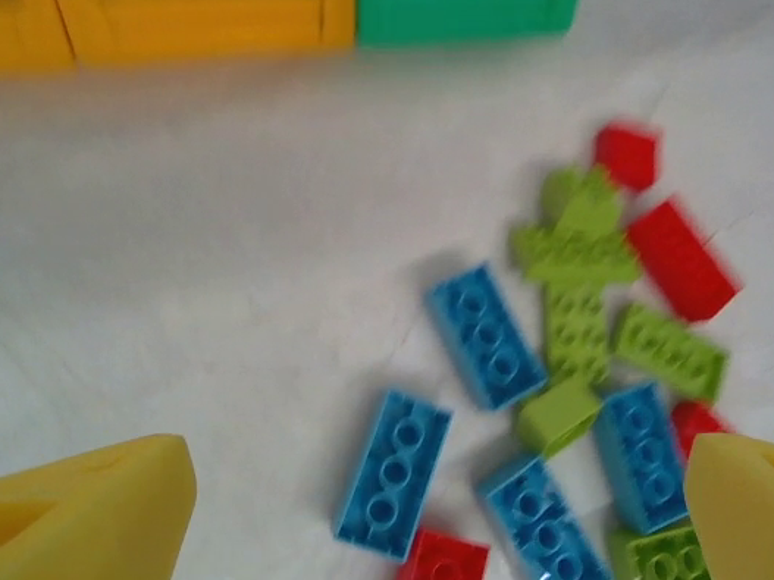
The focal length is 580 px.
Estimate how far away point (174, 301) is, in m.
0.256
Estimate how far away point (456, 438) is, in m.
0.275
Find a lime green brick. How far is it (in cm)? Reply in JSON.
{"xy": [654, 341], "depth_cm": 30.5}
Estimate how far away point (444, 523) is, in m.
0.264
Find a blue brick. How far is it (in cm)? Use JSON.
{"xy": [379, 516], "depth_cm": 23.9}
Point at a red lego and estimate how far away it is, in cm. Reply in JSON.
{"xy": [445, 567], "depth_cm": 24.0}
